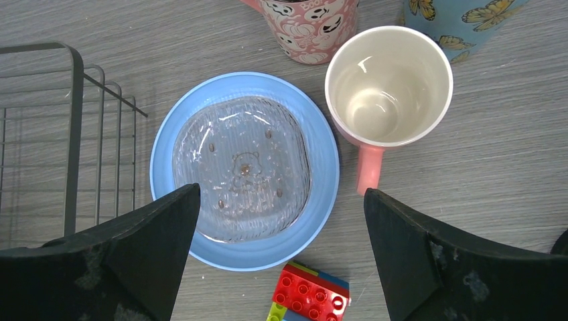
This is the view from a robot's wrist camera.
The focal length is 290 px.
**Question:** The light blue plate at pixel (253, 255) stays where it is. Does the salmon mug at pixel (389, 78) need to be moved left or right to reach it?
Options: right | left
**Answer:** left

**Question:** Considering only the image's vertical axis, to reach the light blue plate at pixel (253, 255), which way does the salmon mug need to move?
Options: up | down
**Answer:** down

